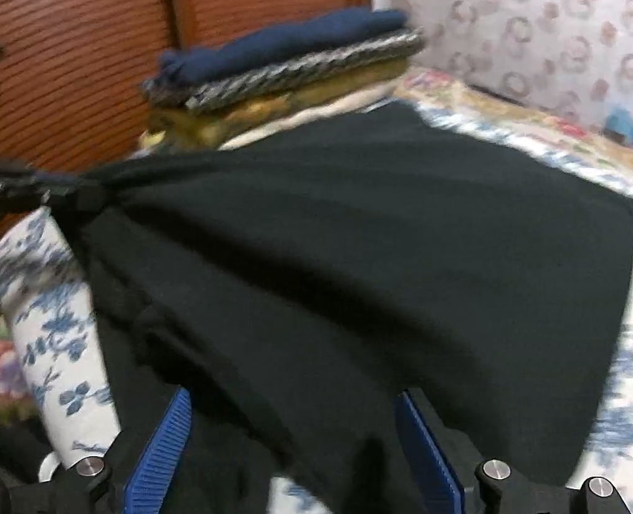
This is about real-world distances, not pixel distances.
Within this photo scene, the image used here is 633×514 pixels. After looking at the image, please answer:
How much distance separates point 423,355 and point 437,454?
0.258 feet

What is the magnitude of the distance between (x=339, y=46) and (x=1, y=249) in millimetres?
384

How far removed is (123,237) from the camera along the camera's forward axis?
204mm

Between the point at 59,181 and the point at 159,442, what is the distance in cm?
18.2

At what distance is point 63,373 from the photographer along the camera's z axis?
0.519 feet

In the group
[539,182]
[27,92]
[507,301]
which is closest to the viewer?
[507,301]

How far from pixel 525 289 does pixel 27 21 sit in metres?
0.92

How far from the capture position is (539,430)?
4.83 inches

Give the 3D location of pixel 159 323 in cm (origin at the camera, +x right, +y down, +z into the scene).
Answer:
(-7.1, 2.9, 16.1)

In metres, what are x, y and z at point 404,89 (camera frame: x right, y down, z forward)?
(0.316, -0.598, 1.248)

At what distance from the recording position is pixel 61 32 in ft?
1.90

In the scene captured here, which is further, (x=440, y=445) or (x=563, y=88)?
(x=563, y=88)

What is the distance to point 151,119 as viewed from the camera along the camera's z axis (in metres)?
0.38

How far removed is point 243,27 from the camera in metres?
0.90

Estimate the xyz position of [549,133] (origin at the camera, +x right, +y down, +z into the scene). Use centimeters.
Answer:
(77.8, -42.6, 106.2)

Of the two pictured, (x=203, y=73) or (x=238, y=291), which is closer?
(x=238, y=291)

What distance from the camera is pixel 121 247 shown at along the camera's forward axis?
0.20 metres

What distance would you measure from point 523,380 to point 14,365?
604 millimetres

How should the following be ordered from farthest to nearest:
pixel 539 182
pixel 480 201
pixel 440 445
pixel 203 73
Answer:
pixel 203 73 → pixel 539 182 → pixel 480 201 → pixel 440 445

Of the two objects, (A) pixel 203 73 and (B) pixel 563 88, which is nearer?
(A) pixel 203 73

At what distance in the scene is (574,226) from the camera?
21.5cm

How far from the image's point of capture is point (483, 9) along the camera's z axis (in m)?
1.58

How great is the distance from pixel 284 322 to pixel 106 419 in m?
0.09
